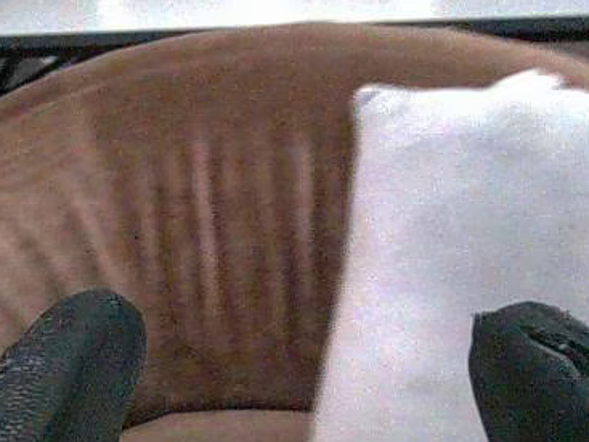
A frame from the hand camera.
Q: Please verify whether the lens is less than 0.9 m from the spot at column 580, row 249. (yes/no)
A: yes
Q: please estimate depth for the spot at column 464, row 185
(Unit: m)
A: Somewhere near 0.486 m.
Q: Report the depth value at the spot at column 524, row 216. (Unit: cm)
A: Somewhere near 46.1 cm.
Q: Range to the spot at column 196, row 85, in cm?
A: Its depth is about 66.5 cm.
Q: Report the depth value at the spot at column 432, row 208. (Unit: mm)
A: The camera is 494 mm from the spot at column 432, row 208.
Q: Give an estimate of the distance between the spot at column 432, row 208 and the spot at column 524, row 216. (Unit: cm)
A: Around 6.5 cm.
